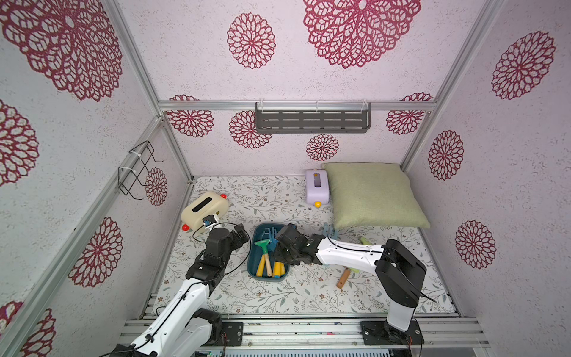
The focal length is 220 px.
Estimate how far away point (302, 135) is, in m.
1.10
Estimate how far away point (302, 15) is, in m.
0.73
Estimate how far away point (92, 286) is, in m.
0.65
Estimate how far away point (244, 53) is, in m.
0.81
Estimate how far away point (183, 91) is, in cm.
91.8
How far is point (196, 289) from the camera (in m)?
0.54
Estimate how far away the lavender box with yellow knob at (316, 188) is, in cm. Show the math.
Endpoints: (304, 188), (329, 188)
Physical size ≈ 11.8 cm
Size in pixels = 329 − 304 = 25 px
Distance from the camera = focal length × physical size ÷ size in pixels = 220 × 11.8 ÷ 25 = 103.8 cm
